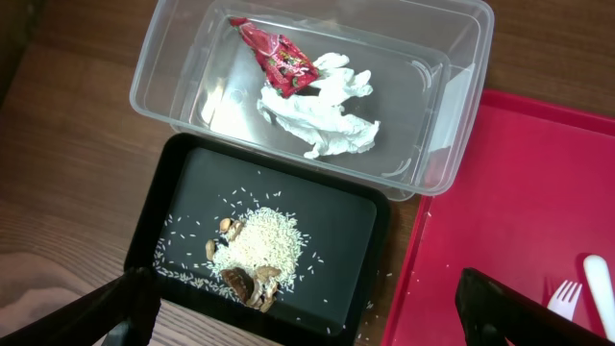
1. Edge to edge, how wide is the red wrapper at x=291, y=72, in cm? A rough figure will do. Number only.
5
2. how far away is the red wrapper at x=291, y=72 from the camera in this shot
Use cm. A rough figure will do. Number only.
36
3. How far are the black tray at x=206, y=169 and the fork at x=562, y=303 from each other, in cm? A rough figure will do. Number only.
43
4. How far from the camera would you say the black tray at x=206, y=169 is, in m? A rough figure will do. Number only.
0.39
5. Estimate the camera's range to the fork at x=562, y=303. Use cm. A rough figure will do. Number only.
33
